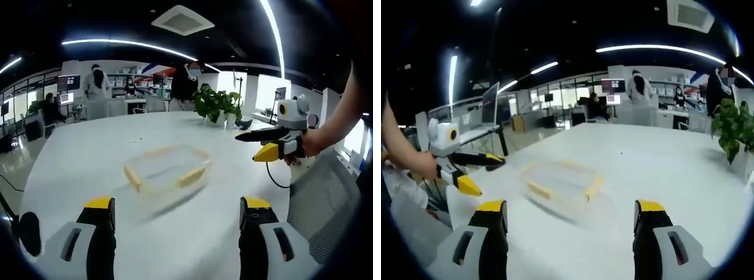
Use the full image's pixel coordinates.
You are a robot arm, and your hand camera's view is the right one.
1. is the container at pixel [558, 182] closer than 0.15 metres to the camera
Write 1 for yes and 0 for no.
0
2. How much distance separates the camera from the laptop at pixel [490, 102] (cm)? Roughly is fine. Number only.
61
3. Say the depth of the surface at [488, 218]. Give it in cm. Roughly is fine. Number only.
6
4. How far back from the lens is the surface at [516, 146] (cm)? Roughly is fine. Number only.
312
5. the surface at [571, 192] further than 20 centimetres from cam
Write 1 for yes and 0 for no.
1
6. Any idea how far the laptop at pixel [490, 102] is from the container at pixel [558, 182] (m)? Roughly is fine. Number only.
0.63
